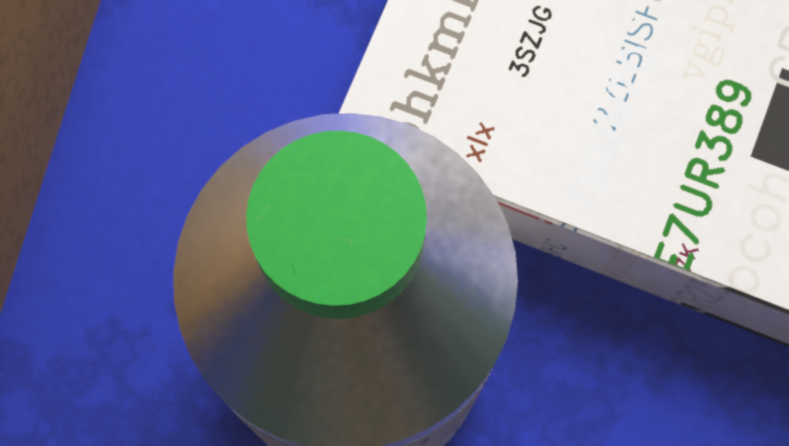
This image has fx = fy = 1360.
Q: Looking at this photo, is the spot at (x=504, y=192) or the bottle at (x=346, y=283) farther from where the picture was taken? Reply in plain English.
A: I'd go with the spot at (x=504, y=192).
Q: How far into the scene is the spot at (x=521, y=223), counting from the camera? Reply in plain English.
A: 372mm from the camera.
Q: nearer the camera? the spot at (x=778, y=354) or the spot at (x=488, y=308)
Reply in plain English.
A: The spot at (x=488, y=308) is closer.
